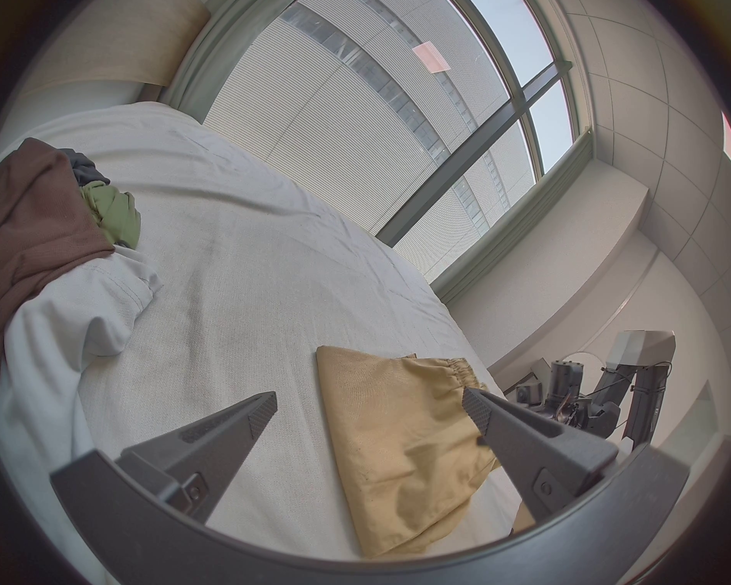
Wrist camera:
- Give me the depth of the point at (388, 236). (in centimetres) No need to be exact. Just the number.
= 144
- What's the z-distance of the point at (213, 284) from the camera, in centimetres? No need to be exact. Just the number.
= 22
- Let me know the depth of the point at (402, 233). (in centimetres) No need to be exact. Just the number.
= 142
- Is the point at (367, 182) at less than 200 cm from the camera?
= yes
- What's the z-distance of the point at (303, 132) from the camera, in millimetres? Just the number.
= 868
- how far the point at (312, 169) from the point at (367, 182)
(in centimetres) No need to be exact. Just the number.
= 37
